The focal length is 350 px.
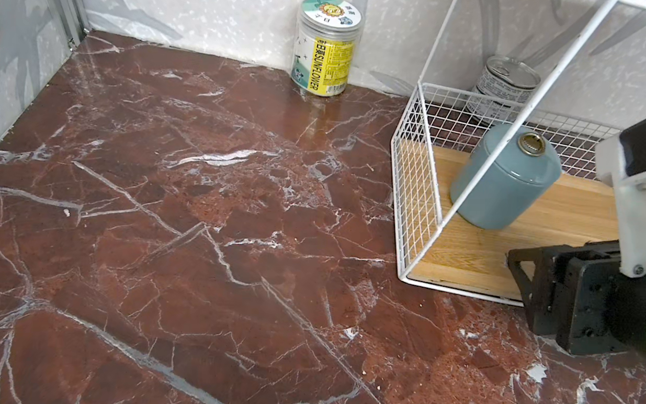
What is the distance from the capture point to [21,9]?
16.81 inches

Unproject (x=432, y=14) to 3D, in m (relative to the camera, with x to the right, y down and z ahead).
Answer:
(0.144, -0.232, 0.515)

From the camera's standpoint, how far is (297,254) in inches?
13.40

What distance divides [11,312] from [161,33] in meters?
0.415

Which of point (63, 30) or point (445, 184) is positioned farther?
point (63, 30)

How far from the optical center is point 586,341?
25.3 centimetres

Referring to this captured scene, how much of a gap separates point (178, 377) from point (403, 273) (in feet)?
0.709

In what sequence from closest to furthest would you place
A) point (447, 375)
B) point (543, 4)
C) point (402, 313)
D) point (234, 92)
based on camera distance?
point (447, 375)
point (402, 313)
point (234, 92)
point (543, 4)

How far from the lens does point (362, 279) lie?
13.34 inches

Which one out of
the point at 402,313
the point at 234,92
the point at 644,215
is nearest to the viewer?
the point at 644,215

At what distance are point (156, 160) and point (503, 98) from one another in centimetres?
45.4

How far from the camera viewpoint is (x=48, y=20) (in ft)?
1.552

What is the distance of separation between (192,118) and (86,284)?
221 mm

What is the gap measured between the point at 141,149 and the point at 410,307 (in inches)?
12.62

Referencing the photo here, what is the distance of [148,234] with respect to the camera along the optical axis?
317 mm

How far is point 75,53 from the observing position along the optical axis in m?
0.453

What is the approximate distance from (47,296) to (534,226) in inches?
19.23

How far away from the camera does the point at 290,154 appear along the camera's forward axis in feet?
1.390

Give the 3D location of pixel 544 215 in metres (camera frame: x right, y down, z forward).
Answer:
(0.258, 0.018, 0.434)

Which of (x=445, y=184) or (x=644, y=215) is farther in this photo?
(x=445, y=184)

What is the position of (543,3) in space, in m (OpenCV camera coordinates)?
(0.283, -0.236, 0.508)

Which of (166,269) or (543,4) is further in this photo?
(543,4)

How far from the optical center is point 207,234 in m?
0.331
